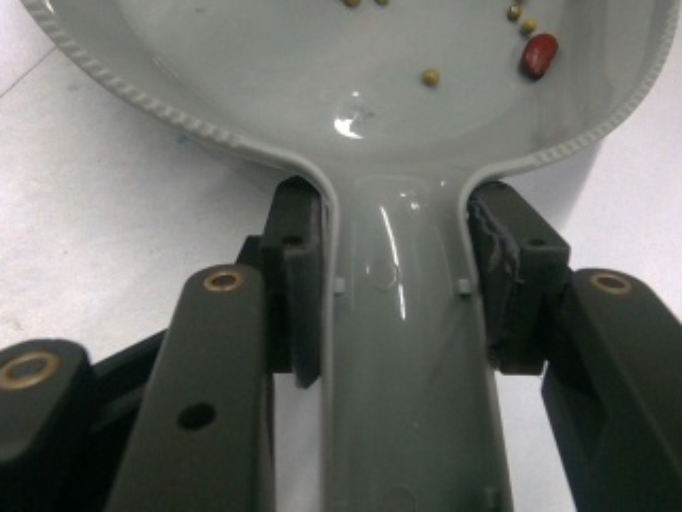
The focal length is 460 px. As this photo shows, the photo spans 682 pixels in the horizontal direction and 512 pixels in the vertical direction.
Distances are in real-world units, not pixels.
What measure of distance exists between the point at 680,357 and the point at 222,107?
109 mm

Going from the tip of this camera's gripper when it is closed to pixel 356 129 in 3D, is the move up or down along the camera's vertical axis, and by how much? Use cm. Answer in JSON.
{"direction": "up", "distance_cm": 2.9}

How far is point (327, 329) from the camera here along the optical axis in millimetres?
87

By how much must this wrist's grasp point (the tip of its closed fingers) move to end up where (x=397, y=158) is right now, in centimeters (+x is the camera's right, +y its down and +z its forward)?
(0.5, -2.0, 1.2)

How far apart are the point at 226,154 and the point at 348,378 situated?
0.071 meters

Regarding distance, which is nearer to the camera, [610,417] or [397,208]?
[610,417]

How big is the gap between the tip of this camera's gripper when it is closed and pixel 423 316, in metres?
0.026

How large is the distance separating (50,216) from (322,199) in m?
0.070

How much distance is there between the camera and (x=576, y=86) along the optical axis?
0.414 feet

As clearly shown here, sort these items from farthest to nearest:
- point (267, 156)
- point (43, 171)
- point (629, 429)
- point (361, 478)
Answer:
point (43, 171), point (267, 156), point (361, 478), point (629, 429)

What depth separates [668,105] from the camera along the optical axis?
0.506 feet

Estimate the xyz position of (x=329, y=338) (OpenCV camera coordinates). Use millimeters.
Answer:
(-2, 15, 87)

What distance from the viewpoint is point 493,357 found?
0.085m

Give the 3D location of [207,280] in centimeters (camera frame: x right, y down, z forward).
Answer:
(-2.2, 0.4, 7.8)

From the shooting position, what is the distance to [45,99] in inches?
4.87

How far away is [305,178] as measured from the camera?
9.9cm

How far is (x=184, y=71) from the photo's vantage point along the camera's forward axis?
0.120 metres

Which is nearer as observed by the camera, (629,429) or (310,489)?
(629,429)

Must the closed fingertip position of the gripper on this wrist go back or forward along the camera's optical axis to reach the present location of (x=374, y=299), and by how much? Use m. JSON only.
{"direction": "back", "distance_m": 0.018}

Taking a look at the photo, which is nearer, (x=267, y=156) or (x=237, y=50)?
(x=267, y=156)

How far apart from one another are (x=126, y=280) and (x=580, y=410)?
0.335ft

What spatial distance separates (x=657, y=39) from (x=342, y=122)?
0.272 ft

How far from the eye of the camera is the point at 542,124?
0.401 ft

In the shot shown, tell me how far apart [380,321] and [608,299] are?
0.039 metres

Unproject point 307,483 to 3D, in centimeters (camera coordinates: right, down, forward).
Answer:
(-0.8, 5.3, 10.9)

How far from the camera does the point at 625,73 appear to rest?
11.3 centimetres

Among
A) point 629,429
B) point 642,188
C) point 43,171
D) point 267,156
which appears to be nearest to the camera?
point 629,429
